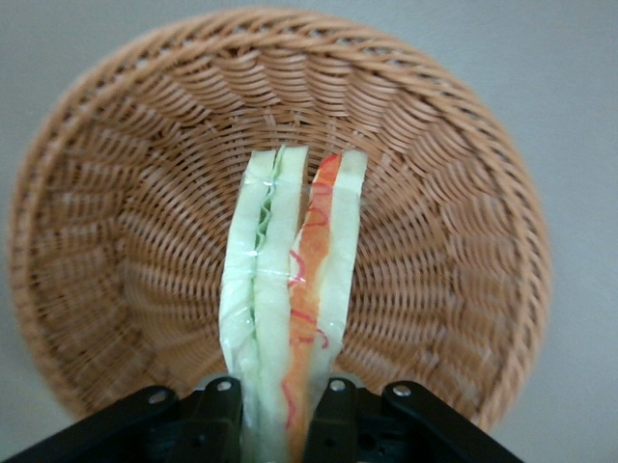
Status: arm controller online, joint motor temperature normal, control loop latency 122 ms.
between the spot at pixel x=449, y=172 and the sandwich seen at x=291, y=280 which is further from camera
Reply in plain English.
=> The more distant is the spot at pixel x=449, y=172.
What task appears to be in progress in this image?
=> A gripper appears to be placing a wrapped sandwich into, or lifting it out of, a basket.
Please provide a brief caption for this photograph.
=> Wrapped sandwich above a wicker basket
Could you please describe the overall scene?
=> A black two-fingered gripper is positioned at a sandwich in clear wrapping, which has pale bread and green, orange and red layers. Beneath it is a round, woven brown basket resting on a plain grey surface.
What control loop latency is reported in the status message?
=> 122 ms
